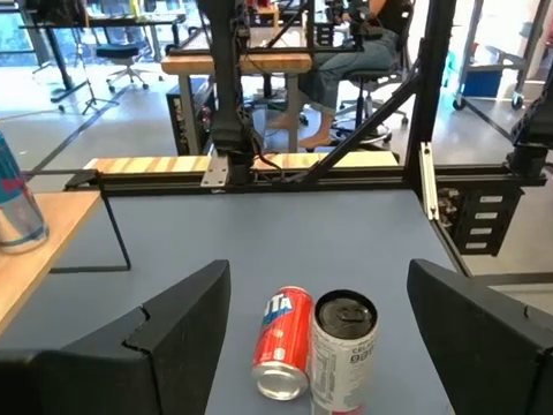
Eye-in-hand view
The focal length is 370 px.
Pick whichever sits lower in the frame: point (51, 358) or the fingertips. point (51, 358)
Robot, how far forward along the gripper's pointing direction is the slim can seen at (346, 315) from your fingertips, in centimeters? 16.7 centimeters
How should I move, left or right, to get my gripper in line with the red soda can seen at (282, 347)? left
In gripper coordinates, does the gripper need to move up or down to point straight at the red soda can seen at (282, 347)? down
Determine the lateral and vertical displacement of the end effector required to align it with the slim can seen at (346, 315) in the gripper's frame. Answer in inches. right: 1.6 inches, down: 5.2 inches
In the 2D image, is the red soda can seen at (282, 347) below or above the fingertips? below
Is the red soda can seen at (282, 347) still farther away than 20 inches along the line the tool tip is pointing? no
